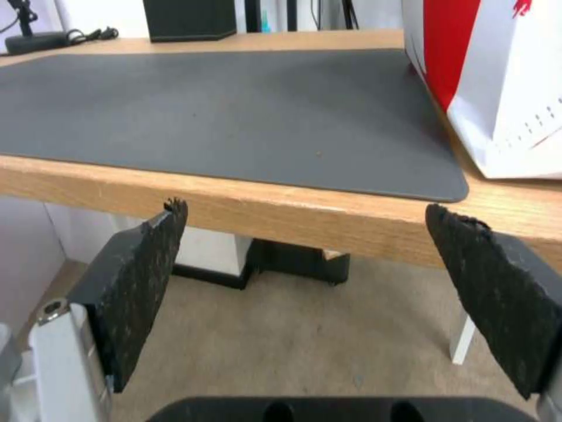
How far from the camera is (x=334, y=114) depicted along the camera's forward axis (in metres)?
0.272

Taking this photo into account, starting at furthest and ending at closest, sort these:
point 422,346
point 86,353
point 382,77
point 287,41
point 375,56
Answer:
point 422,346
point 287,41
point 375,56
point 382,77
point 86,353

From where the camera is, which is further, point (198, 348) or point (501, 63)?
point (198, 348)

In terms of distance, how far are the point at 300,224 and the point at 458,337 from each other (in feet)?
3.160

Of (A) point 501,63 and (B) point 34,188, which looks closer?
(A) point 501,63

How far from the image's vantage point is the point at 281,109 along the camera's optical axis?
0.293 meters

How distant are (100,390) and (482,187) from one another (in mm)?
203

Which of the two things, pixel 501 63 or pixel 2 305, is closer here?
pixel 501 63

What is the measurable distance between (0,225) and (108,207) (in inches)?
50.51

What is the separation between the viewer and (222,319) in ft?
3.690

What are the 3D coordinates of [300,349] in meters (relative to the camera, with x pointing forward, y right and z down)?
(1.012, 0.065, 0.372)

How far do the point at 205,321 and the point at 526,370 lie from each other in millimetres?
1148

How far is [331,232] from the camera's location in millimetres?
182

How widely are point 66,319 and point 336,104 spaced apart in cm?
27.0

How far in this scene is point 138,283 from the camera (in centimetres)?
8.9

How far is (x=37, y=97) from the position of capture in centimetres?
40.0

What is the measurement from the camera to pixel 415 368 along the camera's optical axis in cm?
93.4

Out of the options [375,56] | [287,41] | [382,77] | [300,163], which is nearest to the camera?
[300,163]

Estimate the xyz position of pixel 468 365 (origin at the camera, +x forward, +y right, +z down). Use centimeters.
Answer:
(92.7, 61.3, 38.2)

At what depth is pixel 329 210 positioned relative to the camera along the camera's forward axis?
0.577ft

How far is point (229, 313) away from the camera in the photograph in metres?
1.140

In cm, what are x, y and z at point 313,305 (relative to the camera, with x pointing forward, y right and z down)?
(113.6, 12.4, 28.5)

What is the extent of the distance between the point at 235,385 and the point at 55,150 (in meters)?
0.825
